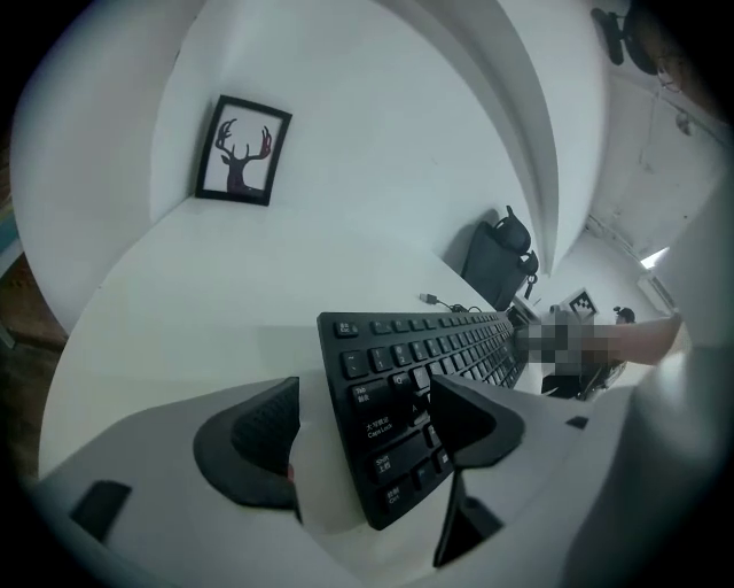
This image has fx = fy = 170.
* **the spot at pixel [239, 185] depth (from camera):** 26.3 centimeters
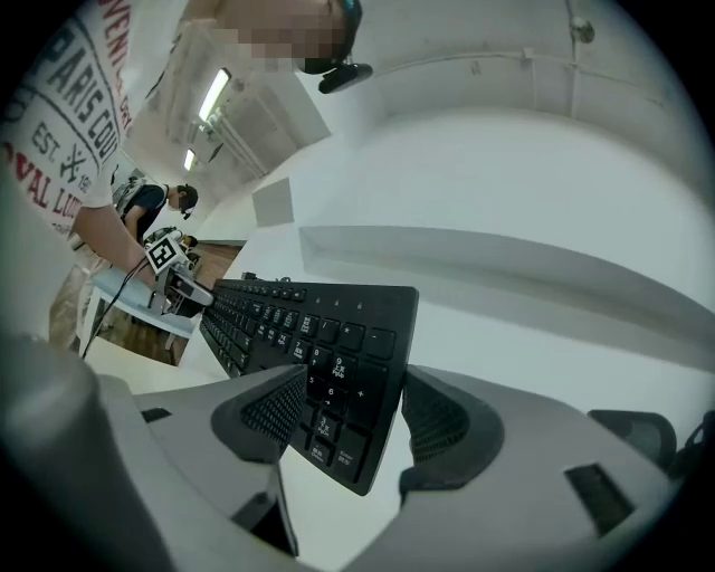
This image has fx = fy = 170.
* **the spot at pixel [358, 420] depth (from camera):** 8.7 centimeters
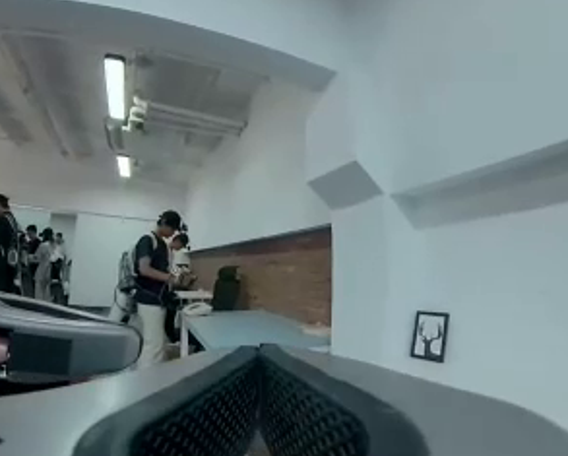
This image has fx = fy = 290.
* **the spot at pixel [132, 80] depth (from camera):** 266.1 centimeters
